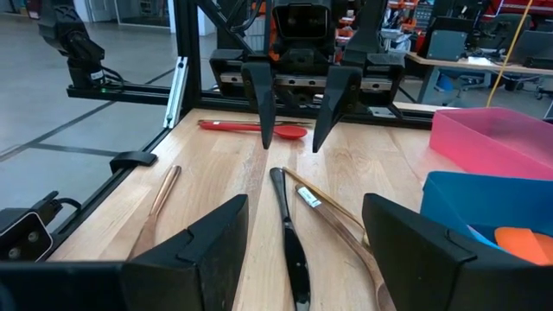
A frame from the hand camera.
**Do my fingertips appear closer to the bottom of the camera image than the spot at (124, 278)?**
No.

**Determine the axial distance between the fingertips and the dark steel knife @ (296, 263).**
Something like 12.4cm.

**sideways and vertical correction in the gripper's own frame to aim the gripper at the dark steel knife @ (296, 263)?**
You'd move 0.8cm to the right and 13.7cm down.

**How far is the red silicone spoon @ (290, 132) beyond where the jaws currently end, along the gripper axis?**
The red silicone spoon @ (290, 132) is 39.9cm ahead.

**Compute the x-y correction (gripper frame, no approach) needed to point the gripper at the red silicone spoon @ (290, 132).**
You'd move 1.2cm to the right and 8.2cm down.

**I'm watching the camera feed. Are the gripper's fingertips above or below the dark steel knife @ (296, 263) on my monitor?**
In the photo, the gripper's fingertips are above the dark steel knife @ (296, 263).

